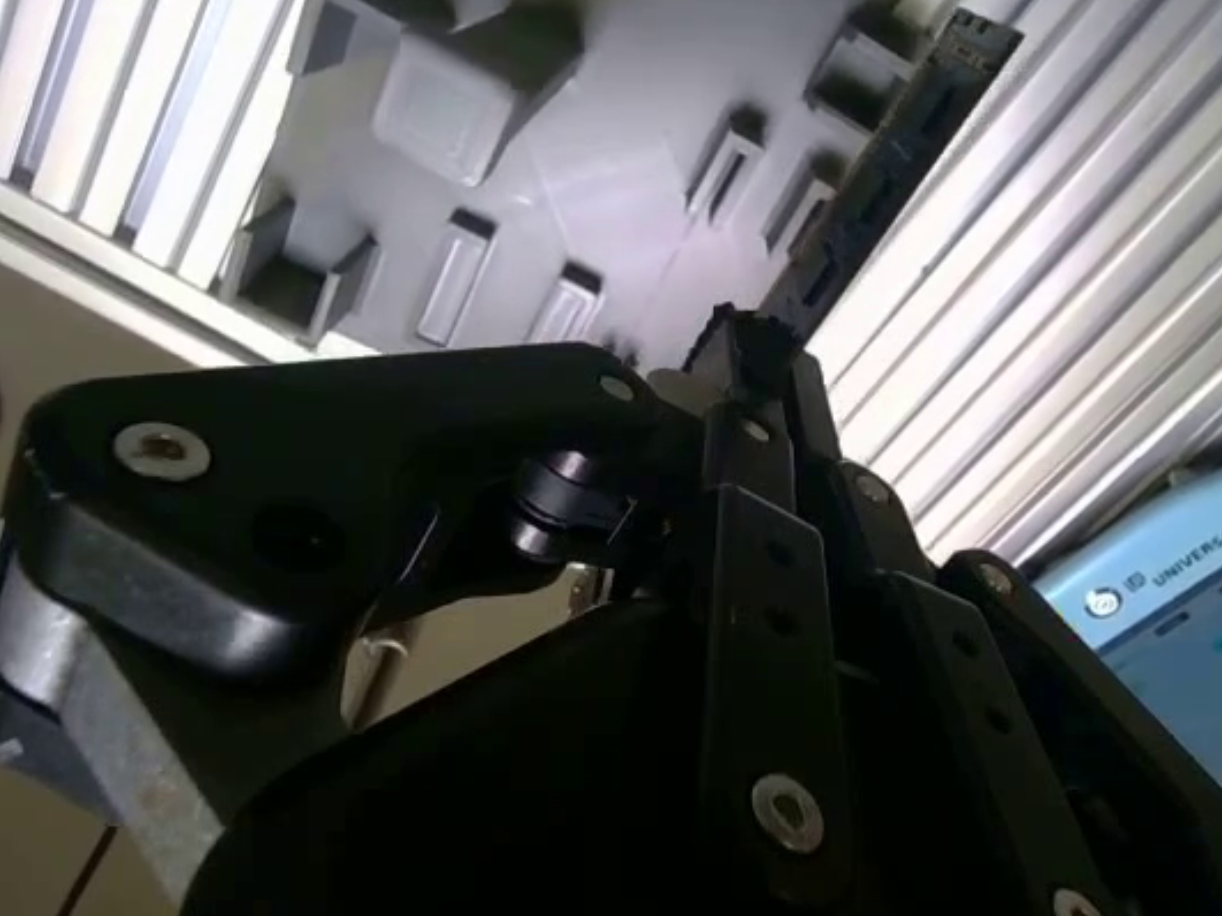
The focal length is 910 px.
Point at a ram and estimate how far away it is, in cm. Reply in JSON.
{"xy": [898, 153], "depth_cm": 14.6}
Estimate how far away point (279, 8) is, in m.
0.33
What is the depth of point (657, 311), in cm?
37.8
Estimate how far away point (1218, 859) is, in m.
0.08
